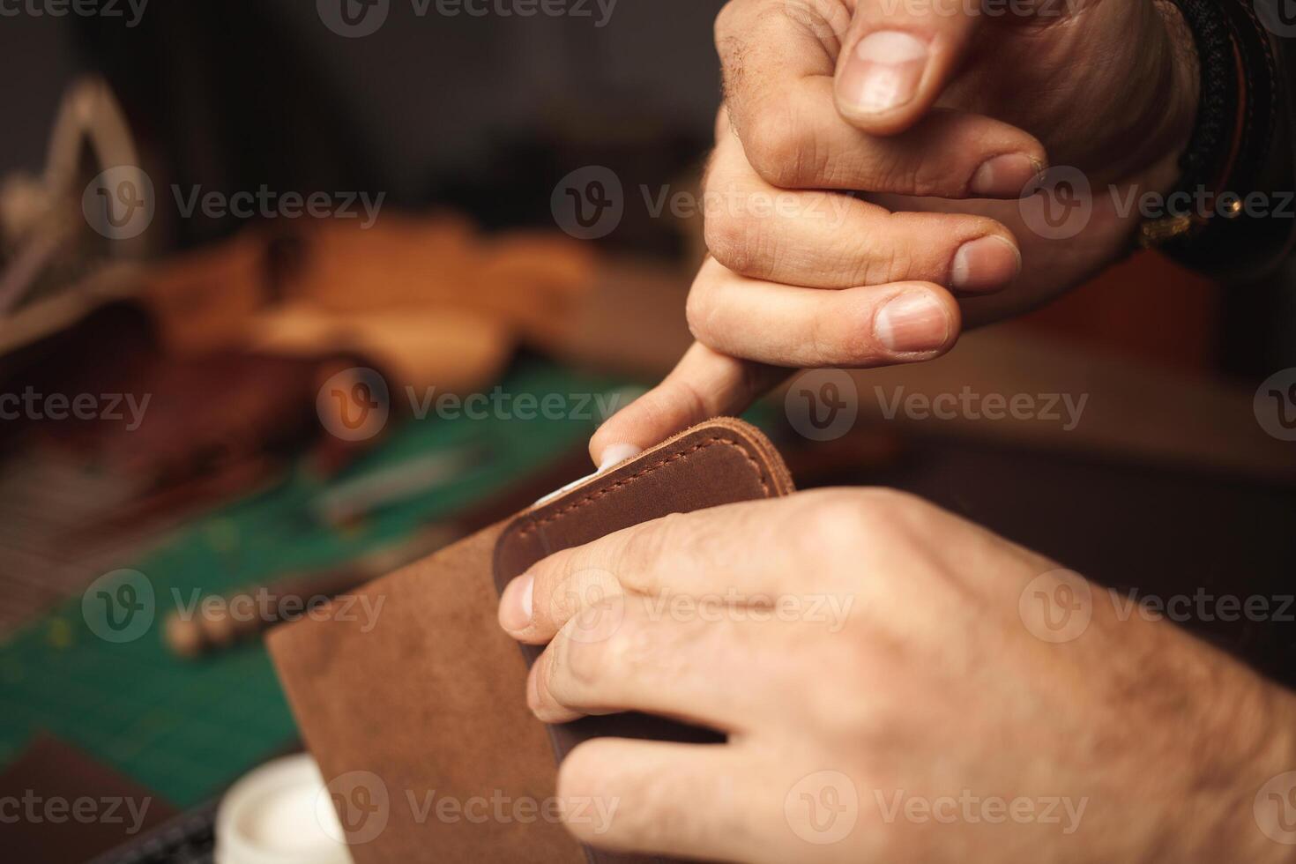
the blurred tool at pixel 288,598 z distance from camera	39cm.
